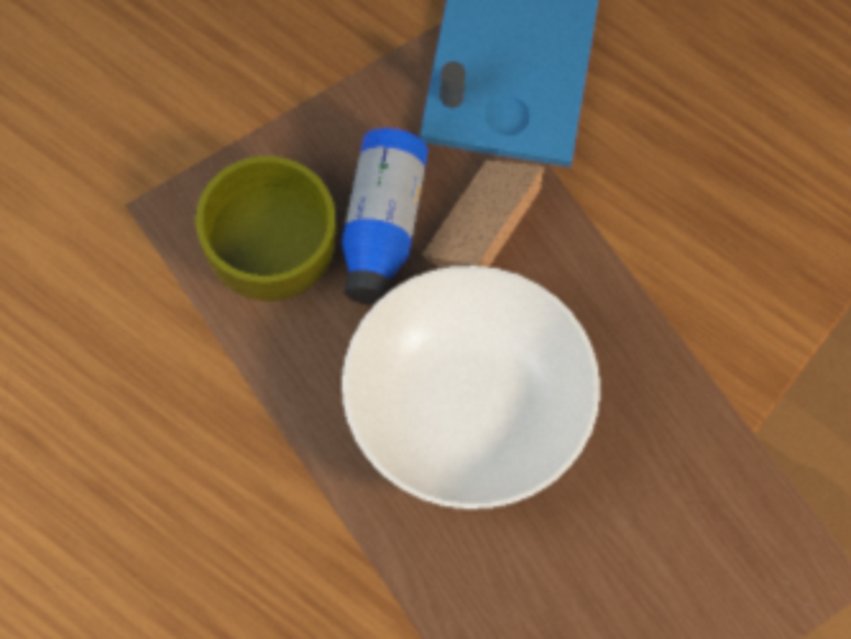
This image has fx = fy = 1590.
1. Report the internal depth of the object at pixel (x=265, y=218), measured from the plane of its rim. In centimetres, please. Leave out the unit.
3
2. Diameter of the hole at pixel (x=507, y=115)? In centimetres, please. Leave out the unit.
3
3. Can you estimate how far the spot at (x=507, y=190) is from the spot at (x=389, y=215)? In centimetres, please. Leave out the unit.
9
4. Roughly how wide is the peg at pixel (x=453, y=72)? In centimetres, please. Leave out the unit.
2
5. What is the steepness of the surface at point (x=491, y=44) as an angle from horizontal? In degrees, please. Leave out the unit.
0
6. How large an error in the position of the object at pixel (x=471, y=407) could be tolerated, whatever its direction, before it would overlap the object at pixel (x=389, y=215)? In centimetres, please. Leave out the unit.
1
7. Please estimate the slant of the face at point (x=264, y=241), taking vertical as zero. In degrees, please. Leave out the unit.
90
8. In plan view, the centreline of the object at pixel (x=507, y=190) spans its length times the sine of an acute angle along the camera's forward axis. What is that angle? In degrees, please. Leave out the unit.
58
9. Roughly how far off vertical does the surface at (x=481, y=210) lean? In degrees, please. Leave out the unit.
50
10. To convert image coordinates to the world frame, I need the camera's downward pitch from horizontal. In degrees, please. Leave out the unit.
68
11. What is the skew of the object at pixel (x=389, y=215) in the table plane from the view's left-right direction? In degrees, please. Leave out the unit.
80
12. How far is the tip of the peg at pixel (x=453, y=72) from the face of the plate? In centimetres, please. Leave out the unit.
3
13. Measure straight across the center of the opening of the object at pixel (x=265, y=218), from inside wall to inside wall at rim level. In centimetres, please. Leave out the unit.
8
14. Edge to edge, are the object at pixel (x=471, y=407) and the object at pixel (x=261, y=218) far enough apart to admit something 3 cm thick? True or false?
True.
